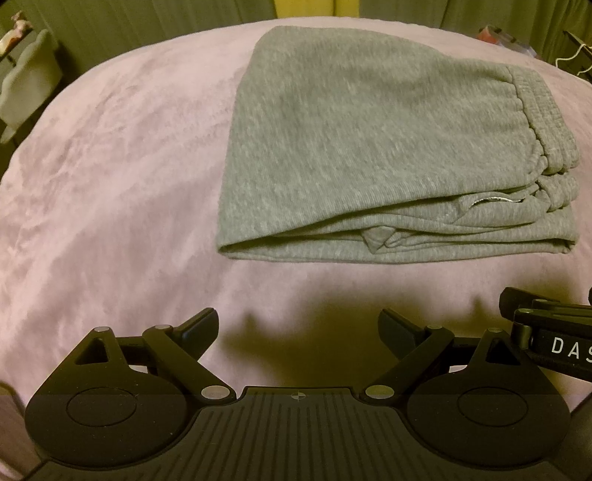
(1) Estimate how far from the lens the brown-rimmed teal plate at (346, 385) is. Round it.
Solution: I can't tell, because I don't see any brown-rimmed teal plate.
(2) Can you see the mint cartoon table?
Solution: No
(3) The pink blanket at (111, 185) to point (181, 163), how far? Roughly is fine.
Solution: Measured in 3D, the distance from the pink blanket at (111, 185) to point (181, 163) is 100 mm.
